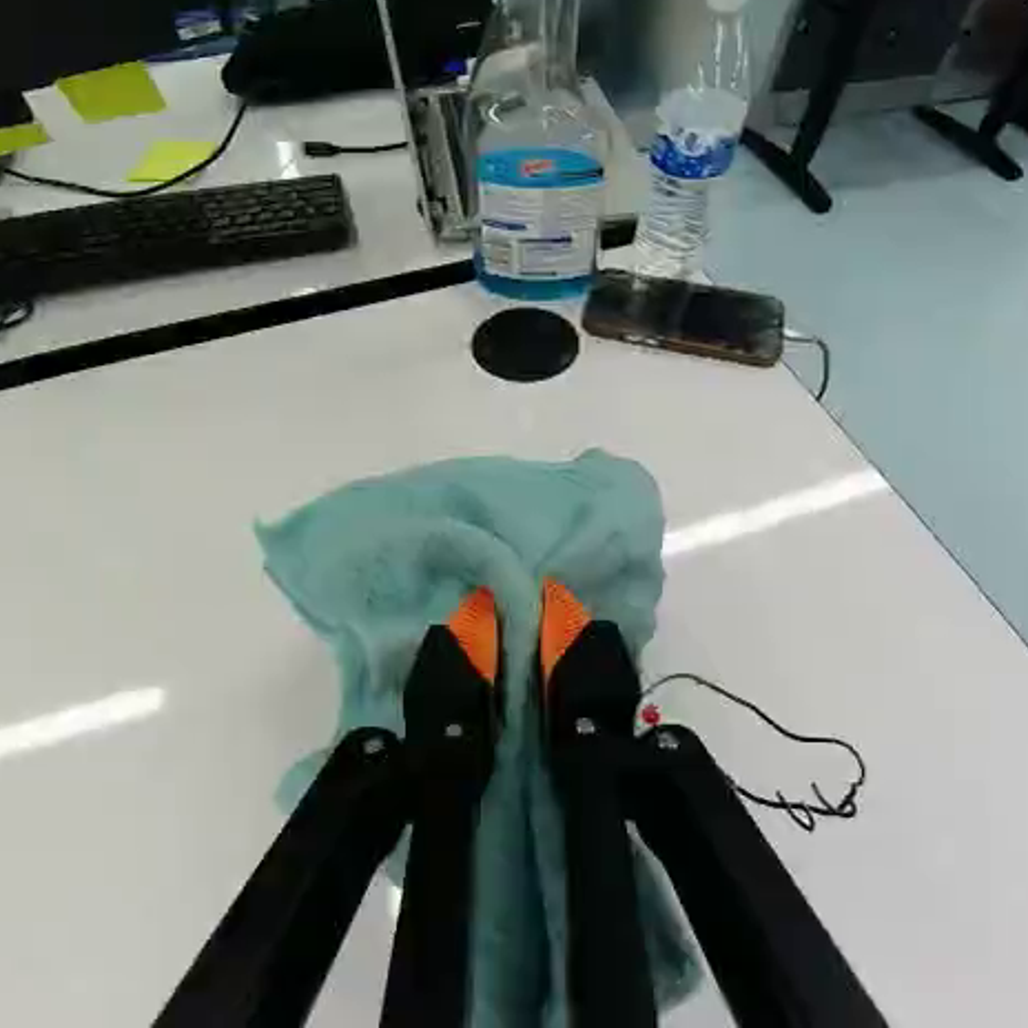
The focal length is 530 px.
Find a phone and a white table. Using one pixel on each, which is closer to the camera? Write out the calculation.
Phone: at (687, 322), depth: about 44.1 cm
White table: at (32, 550), depth: about 34.2 cm
Depths: 34.2 < 44.1
Closer to the camera: white table
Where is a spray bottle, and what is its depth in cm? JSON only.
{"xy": [539, 213], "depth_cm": 40.6}
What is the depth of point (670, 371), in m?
0.43
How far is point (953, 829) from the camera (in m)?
0.26
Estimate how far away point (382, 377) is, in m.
0.43
